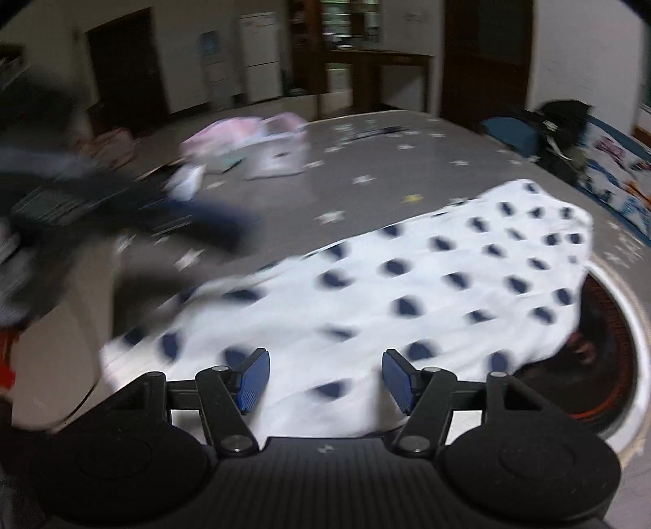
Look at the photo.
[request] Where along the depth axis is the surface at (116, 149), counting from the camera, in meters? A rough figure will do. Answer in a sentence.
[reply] Judging by eye, the surface at (116, 149) is 2.4 metres from the camera.
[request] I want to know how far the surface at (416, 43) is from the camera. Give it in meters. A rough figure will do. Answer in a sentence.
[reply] Measured from the camera, the surface at (416, 43) is 2.0 metres away.
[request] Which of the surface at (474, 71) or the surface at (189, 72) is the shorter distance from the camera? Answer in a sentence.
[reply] Between the surface at (474, 71) and the surface at (189, 72), the one more in the foreground is the surface at (474, 71).
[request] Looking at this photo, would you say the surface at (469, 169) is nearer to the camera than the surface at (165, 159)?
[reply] yes
